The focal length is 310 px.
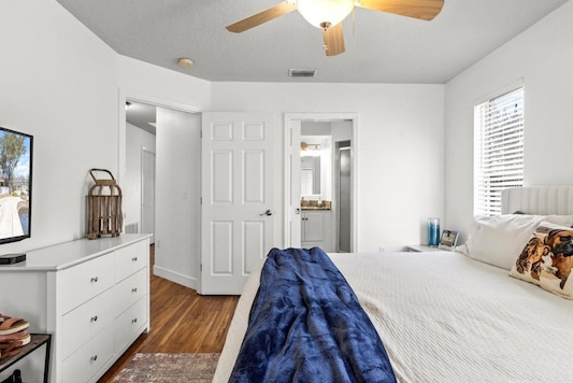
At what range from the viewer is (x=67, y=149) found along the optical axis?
2.45m

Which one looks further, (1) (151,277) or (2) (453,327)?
(1) (151,277)

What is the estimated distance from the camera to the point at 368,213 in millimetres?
3955

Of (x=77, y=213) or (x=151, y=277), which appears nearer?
(x=77, y=213)

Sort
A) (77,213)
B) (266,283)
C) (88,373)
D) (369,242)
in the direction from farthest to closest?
(369,242)
(77,213)
(88,373)
(266,283)

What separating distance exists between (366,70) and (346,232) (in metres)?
2.97

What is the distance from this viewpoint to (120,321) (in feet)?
7.35

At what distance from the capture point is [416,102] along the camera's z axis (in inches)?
157

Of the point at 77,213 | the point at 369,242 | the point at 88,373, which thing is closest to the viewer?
the point at 88,373

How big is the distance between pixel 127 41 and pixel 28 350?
101 inches

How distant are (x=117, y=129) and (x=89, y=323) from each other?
75.4 inches

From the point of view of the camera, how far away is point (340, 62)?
3.35 m

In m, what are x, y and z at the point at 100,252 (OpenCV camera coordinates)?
(-1.15, 0.38, 1.98)

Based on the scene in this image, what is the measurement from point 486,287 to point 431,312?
20.6 inches

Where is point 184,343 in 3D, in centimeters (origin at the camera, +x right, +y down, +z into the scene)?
(-81, 122, 250)

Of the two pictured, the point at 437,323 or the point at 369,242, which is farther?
the point at 369,242

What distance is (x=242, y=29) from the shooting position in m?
1.97

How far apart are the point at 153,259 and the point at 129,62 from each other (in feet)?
11.5

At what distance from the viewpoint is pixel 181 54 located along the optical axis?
320 centimetres

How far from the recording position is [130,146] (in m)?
6.26

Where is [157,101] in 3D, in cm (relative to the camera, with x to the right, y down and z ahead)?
(-138, -96, 346)

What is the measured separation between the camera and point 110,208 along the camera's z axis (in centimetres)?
269

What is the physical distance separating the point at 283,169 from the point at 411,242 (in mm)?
1873
